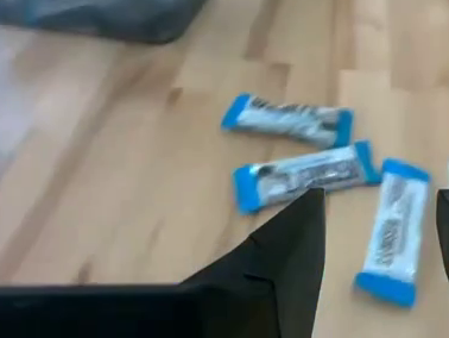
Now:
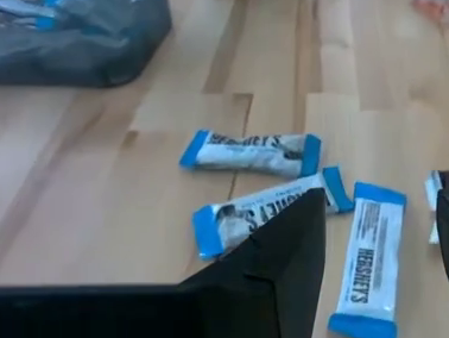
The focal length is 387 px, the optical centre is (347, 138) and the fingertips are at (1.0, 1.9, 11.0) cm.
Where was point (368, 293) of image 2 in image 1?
[393, 257]
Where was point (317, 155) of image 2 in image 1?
[350, 128]
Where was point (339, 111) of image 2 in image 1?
[370, 89]
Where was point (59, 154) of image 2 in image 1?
[108, 104]
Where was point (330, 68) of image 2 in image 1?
[364, 47]
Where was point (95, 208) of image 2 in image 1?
[143, 158]
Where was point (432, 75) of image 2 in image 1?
out of view
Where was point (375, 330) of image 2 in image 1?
[397, 290]
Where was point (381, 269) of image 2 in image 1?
[406, 238]
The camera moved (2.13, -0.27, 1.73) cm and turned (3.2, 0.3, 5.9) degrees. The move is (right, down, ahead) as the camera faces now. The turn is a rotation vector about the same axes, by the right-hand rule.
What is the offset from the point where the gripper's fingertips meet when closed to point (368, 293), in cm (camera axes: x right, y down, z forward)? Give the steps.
In image 1: (393, 257)
Lens distortion: small
Without the rotation = (393, 257) rotated by (-3.2, -0.3, -5.9) degrees = (405, 276)
Shift in x = 405 − 368 = 37 px
Pixels from centre = 405 − 347 = 58 px
Depth = (focal length × move right − pixels from centre × move ahead) ÷ shift = (387 × 2.13 − 58 × 1.73) ÷ 37 = (824.31 − 100.34) ÷ 37 = 723.97 ÷ 37 = 19.6 cm
Right of the camera = (x − centre x) × depth ÷ focal length = (368 − 347) × 19.6 ÷ 387 = 1.1 cm
Down from the camera = (y − centre y) × depth ÷ focal length = (293 − 138) × 19.6 ÷ 387 = 7.9 cm
From the fingertips = (right, down, depth) − fingertips = (1.1, 7.9, 19.6) − (1.0, 1.9, 11.0) = (0.1, 6.0, 8.6) cm
Would the fingertips close on that exact spot? no
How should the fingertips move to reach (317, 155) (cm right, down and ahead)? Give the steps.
In image 1: (350, 128)
Lens distortion: small
Without the rotation = (350, 128) rotated by (-3.2, -0.3, -5.9) degrees = (348, 149)
Shift in x = 348 − 317 = 31 px
Pixels from centre = 348 − 347 = 1 px
Depth = (focal length × move right − pixels from centre × move ahead) ÷ shift = (387 × 2.13 − 1 × 1.73) ÷ 31 = (824.31 − 1.73) ÷ 31 = 822.58 ÷ 31 = 26.5 cm
Right of the camera = (x − centre x) × depth ÷ focal length = (317 − 347) × 26.5 ÷ 387 = -2.1 cm
Down from the camera = (y − centre y) × depth ÷ focal length = (155 − 138) × 26.5 ÷ 387 = 1.2 cm
From the fingertips = (right, down, depth) − fingertips = (-2.1, 1.2, 26.5) − (1.0, 1.9, 11.0) = (-3.1, -0.7, 15.5) cm
Would the fingertips close on that exact spot? no
